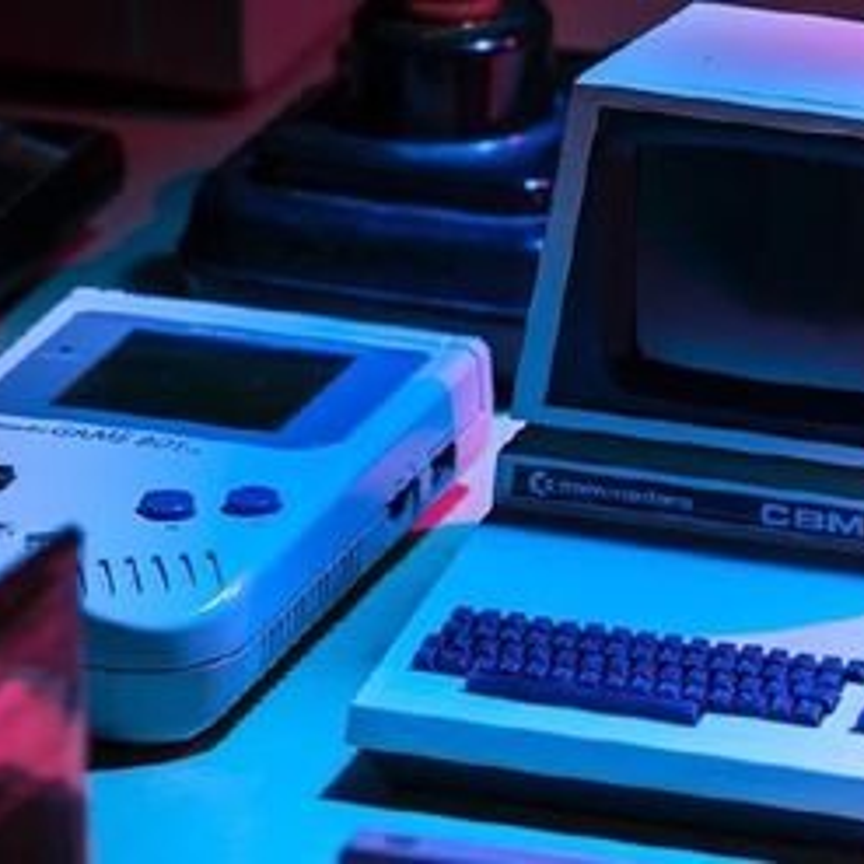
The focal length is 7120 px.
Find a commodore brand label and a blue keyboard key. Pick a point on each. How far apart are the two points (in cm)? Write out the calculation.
Commodore brand label: at (781, 519), depth ≈ 152.8 cm
Blue keyboard key: at (585, 697), depth ≈ 146.6 cm
Difference in the image plane ≈ 5.4 cm
Depth difference = 152.8 - 146.6 = 6.2 cm
Straight-line distance = √(difference in the image plane² + depth difference²) = √(5.4² + 6.2²) = 8.2 cm
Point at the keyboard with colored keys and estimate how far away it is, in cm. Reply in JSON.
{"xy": [676, 676], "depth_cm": 147.4}
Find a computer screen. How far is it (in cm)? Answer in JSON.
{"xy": [788, 285], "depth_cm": 153.4}
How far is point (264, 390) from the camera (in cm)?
160.1
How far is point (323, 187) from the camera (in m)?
1.689
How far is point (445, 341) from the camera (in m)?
1.626
